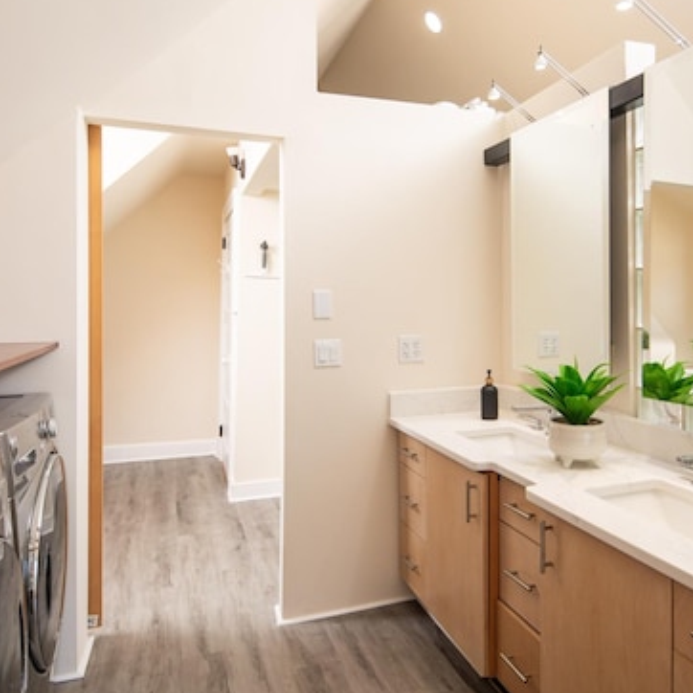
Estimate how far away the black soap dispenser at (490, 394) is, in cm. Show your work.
Edges: (488, 369), (489, 420)
Actual size ≈ 21.2 cm
Size in the image = √((489 − 488)² + (420 − 369)²) = 51 px
Focal length ≈ 640 px
Depth = focal length × actual size ÷ size in the image = 640 × 21.2 ÷ 51 = 266.0 cm
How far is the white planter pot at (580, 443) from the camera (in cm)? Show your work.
Edges: (548, 443), (606, 443)
Actual size ≈ 16.5 cm
Size in the image = 606 − 548 = 58 px
Depth = focal length × actual size ÷ size in the image = 640 × 16.5 ÷ 58 = 182.1 cm
